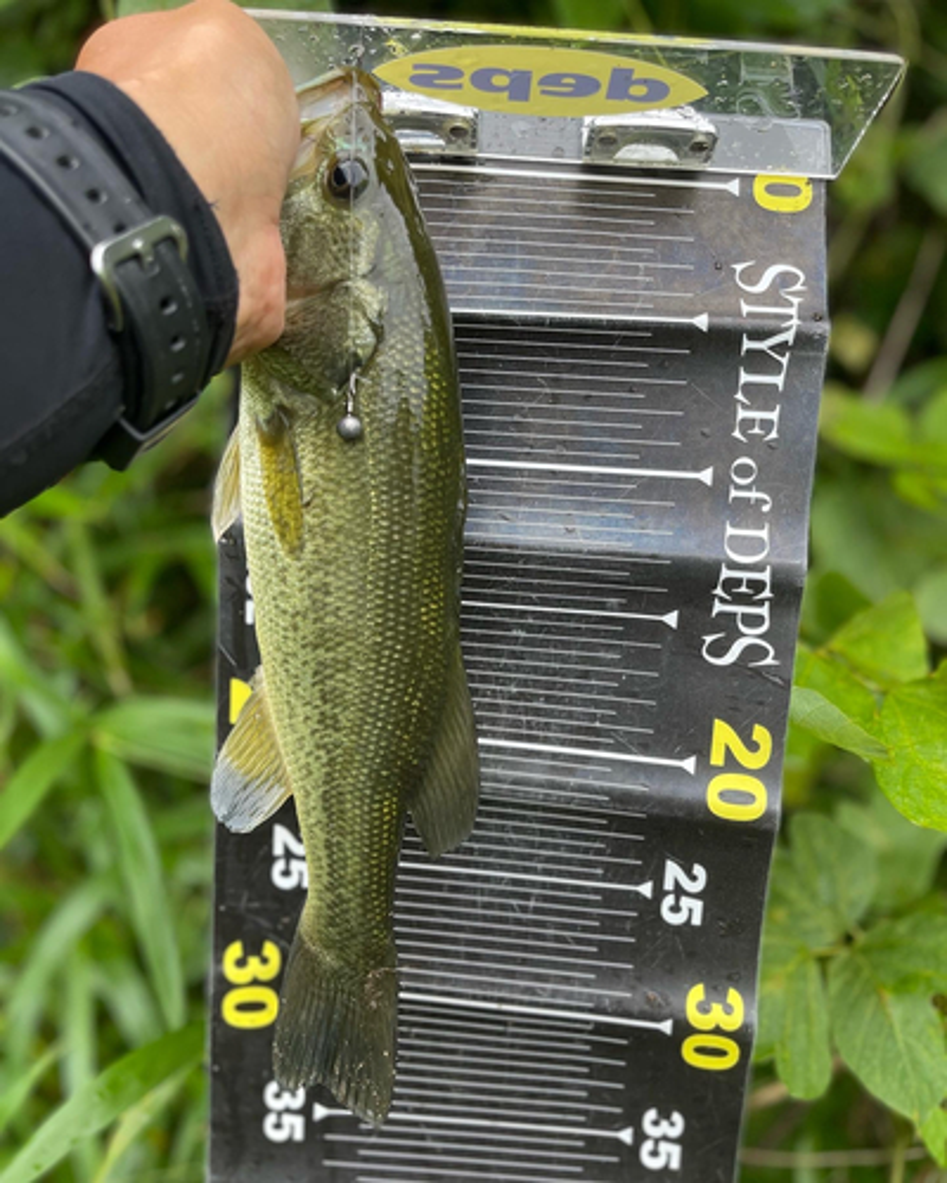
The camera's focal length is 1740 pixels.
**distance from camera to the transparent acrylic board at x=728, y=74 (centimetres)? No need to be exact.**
around 57 centimetres

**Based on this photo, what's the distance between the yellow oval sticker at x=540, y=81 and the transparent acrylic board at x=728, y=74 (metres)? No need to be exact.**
around 0.06 metres

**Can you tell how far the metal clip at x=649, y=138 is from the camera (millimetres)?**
around 576 millimetres

